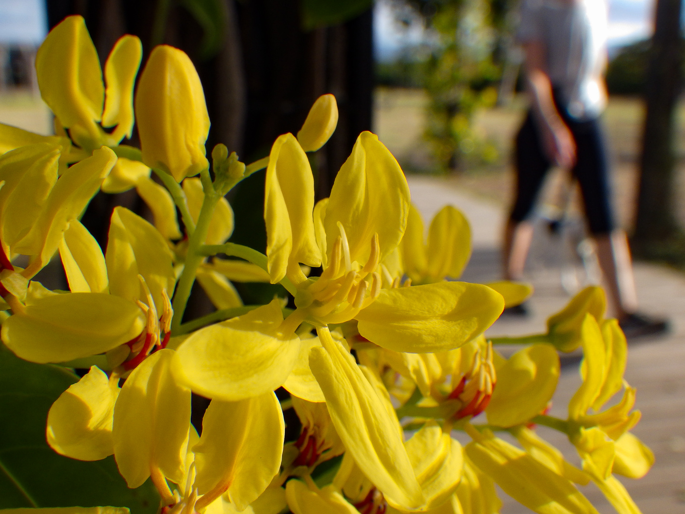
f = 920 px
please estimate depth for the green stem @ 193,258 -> 3.8 in
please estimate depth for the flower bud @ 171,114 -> 3.8 in
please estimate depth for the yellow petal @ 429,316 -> 3.7 in
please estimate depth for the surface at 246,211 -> 4.5 in
